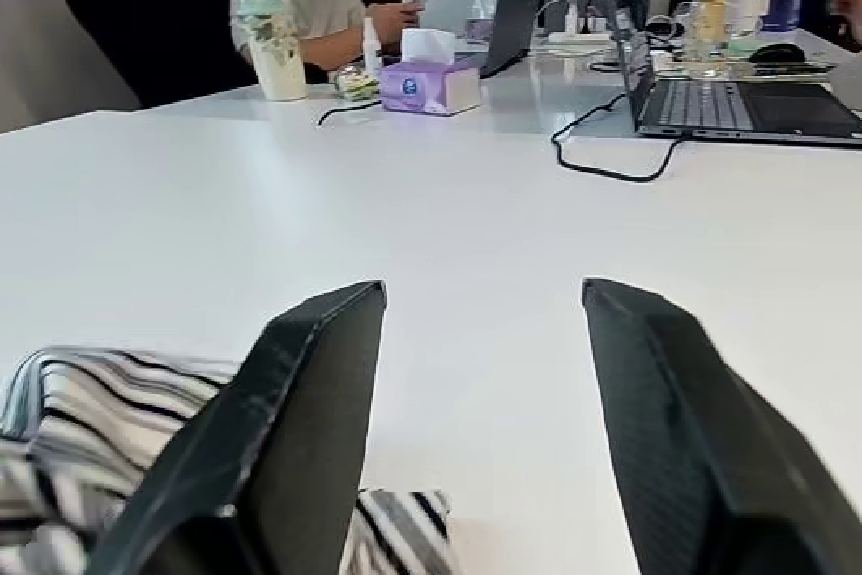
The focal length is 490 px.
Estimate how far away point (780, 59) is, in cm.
105.1
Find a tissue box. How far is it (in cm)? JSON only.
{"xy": [415, 86], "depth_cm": 72.3}
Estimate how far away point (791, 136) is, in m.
0.55
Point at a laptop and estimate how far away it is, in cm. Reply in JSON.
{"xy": [710, 110], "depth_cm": 65.7}
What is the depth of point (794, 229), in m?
0.36
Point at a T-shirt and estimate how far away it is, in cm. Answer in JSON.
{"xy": [328, 7], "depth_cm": 130.5}
